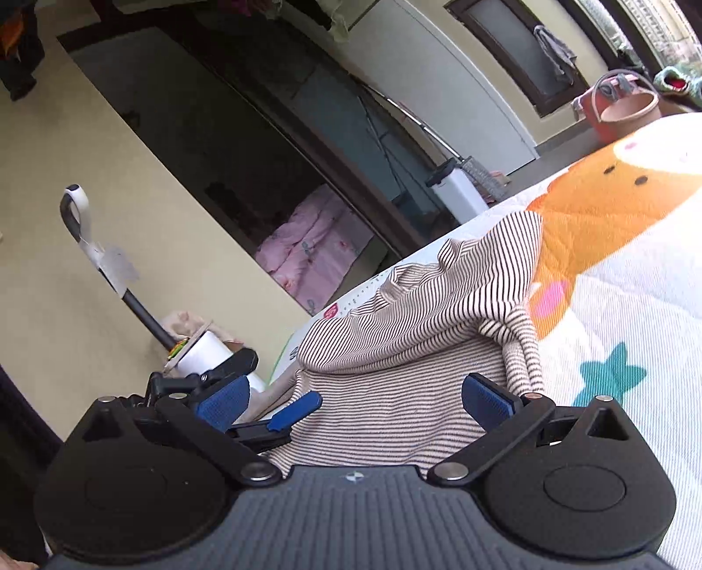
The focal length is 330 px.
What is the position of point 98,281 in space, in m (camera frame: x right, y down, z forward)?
(-0.664, -0.040, 0.648)

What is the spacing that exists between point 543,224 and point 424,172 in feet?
7.007

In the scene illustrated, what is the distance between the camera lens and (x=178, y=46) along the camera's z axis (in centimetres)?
129.5

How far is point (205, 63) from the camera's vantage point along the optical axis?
1290 mm

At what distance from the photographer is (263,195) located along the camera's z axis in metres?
2.096

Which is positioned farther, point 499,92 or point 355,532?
point 499,92

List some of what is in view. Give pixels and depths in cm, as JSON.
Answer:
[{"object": "black handle", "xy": [149, 319], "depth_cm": 61.1}, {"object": "mat", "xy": [614, 316], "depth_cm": 14.5}, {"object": "white bin", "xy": [456, 193], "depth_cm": 169.7}]

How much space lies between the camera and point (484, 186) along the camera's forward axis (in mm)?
1807

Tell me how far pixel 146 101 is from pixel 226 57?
578 mm

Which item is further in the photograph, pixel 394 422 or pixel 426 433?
pixel 394 422

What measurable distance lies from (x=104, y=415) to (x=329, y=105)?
2448 mm

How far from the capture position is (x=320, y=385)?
0.374m

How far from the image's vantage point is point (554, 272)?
21.9 cm

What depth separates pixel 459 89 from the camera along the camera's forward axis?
1757 mm

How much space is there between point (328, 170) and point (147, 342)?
1192 mm

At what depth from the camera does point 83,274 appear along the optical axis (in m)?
0.621

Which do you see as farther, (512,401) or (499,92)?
(499,92)

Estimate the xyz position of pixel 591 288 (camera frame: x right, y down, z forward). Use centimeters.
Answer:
(15.5, -0.6, 17.4)
